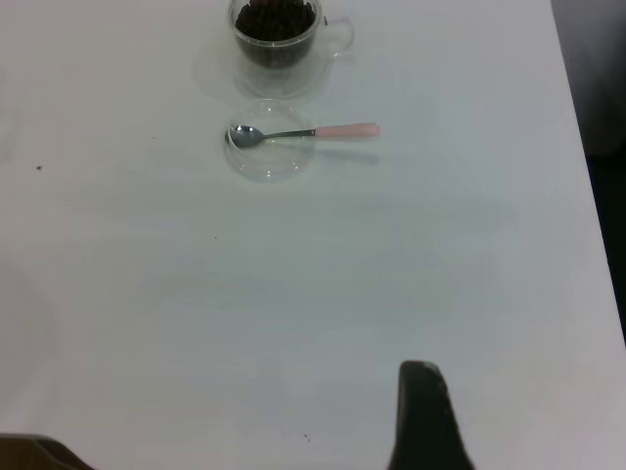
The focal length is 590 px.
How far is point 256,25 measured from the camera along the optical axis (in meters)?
0.553

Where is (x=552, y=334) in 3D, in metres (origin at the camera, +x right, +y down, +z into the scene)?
(0.193, 0.074, 0.473)

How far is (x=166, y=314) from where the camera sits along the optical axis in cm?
48.3

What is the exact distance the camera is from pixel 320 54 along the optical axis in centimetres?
61.1

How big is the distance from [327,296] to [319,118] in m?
0.184

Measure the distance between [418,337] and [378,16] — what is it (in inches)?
13.96

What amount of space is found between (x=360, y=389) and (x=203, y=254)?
172 millimetres

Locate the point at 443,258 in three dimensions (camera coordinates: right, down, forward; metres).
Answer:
(0.115, 0.015, 0.504)

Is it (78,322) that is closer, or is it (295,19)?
(78,322)

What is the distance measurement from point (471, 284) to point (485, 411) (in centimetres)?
10.3

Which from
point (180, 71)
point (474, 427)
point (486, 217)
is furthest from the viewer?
point (180, 71)

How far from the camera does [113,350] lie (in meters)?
0.470

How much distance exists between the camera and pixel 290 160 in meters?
0.551

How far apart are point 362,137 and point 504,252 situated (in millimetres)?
167

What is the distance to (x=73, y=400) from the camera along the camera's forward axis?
0.452 m

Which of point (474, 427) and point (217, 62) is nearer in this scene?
point (474, 427)

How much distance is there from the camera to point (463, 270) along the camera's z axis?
1.637 feet

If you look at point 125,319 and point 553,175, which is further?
point 553,175

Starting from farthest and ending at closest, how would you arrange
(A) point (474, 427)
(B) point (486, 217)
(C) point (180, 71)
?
(C) point (180, 71) > (B) point (486, 217) > (A) point (474, 427)

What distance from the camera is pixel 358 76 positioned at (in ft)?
1.959

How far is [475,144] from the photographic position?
1.832 ft

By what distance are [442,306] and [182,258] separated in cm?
22.1

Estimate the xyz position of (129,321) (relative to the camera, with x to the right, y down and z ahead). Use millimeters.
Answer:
(-143, 65, 480)
